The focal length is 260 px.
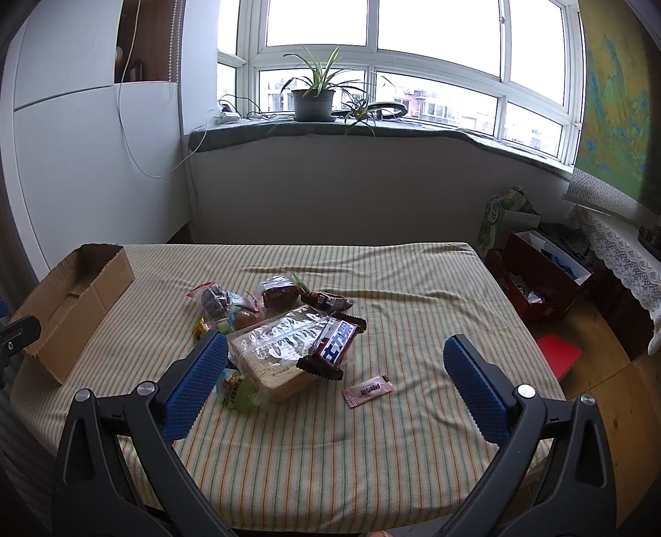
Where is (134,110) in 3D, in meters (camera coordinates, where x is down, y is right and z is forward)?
(-0.417, -0.530, 0.449)

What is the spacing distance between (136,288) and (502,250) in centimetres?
105.6

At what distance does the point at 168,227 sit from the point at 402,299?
76.7 centimetres

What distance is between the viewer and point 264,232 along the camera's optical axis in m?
0.901

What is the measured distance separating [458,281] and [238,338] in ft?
1.081

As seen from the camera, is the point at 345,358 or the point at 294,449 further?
the point at 345,358

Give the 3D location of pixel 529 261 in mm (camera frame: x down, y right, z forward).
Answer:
(-17, 611, 632)

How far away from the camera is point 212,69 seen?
76.9cm

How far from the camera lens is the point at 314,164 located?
76.7cm

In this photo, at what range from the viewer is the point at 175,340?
11.05 inches

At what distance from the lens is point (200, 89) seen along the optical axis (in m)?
0.733

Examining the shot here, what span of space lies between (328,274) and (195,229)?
75.2 cm

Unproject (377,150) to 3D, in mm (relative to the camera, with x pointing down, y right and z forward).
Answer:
(-363, 145, 736)

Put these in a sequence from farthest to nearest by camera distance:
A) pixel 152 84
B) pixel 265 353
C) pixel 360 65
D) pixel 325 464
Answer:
1. pixel 360 65
2. pixel 152 84
3. pixel 265 353
4. pixel 325 464

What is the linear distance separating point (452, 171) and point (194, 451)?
93.6 centimetres

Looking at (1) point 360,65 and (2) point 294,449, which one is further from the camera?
(1) point 360,65

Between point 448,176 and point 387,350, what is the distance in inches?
28.09

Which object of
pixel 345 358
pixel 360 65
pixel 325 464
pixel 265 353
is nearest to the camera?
pixel 325 464

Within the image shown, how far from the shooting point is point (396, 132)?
0.703m

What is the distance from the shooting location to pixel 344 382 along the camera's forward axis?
25.0 cm

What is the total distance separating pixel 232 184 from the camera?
31.89 inches

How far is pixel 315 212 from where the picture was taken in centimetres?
85.3

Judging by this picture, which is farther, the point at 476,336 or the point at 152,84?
the point at 152,84
